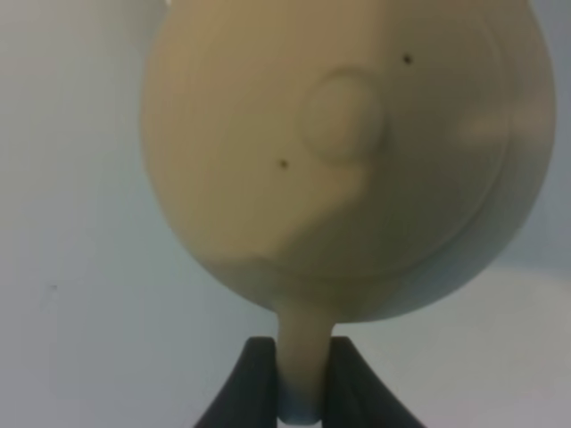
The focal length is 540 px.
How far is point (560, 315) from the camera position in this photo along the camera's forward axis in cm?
19.1

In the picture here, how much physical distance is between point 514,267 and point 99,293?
0.16 meters

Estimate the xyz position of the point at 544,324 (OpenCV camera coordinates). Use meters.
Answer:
(0.093, 0.040, 0.197)

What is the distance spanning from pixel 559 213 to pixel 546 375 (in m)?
0.07

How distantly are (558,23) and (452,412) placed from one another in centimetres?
15.8

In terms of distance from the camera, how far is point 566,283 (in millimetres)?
184

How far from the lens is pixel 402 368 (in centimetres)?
22.8

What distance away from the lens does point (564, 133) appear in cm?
15.9

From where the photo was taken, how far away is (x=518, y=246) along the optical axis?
0.614ft

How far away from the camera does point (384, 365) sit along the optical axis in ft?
0.75

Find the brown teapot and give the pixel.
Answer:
[339, 160]

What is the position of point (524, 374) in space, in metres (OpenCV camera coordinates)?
(0.092, 0.063, 0.212)

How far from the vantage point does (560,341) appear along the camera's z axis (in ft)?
0.64

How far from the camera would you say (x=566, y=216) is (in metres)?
0.17
